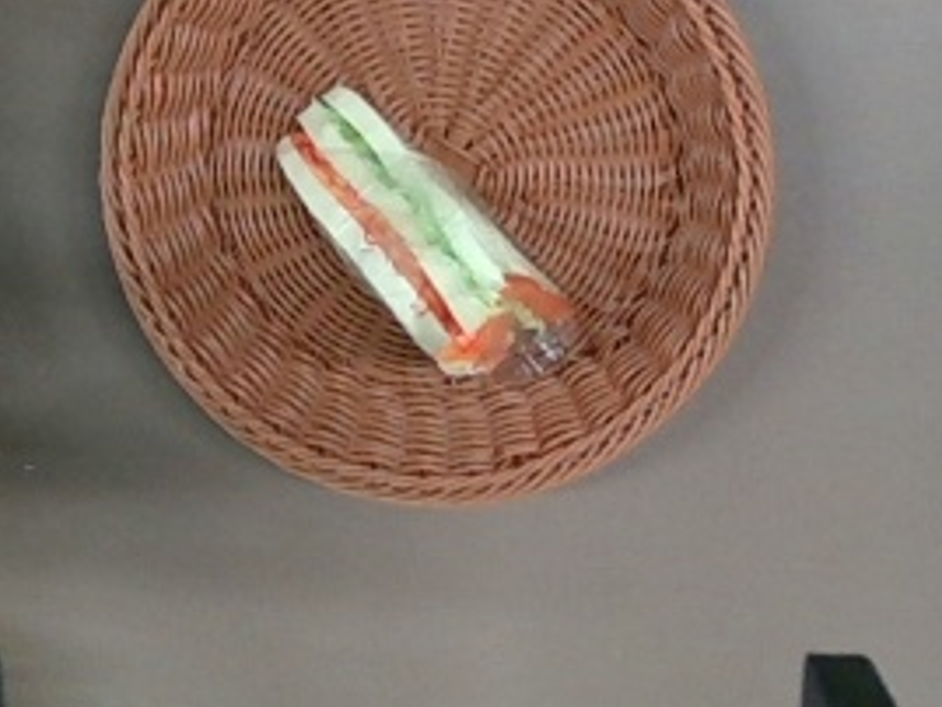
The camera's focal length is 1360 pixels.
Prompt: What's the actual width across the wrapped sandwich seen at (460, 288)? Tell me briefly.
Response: roughly 5.5cm

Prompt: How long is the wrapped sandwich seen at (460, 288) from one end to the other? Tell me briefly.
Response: I'd guess 16.4cm.

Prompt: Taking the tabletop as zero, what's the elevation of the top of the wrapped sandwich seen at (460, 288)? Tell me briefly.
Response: Its top is 11.9cm up.

